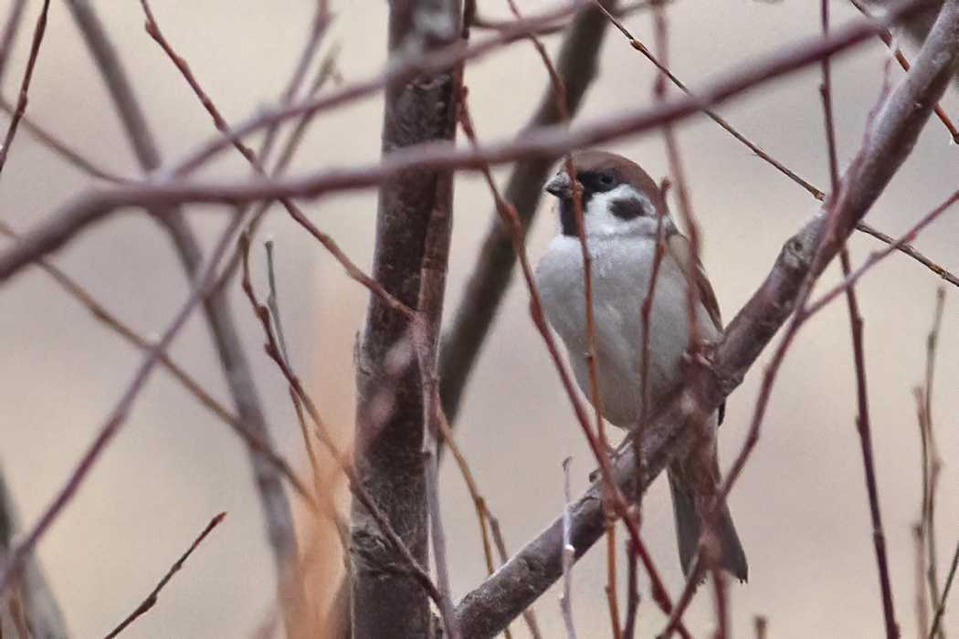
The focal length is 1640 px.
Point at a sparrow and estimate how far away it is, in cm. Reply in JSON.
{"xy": [619, 315], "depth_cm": 46.0}
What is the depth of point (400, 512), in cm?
34.8
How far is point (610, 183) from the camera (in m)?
0.492
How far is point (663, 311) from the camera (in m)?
0.452
